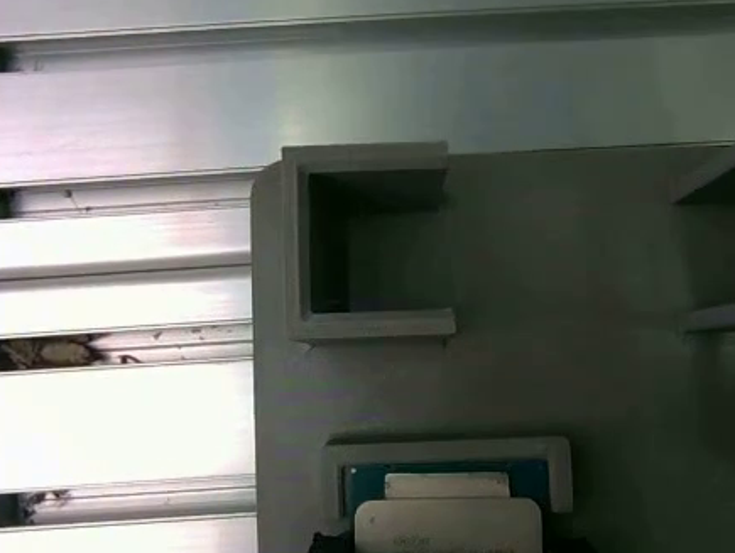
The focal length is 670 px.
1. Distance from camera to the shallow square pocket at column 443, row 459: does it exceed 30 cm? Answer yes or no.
no
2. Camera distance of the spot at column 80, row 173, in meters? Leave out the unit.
0.183
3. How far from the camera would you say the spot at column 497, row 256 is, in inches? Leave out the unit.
6.6
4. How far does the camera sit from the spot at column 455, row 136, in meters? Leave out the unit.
0.178
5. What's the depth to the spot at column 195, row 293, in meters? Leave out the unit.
0.178
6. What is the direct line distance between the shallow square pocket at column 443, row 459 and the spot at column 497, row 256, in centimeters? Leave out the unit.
5.2
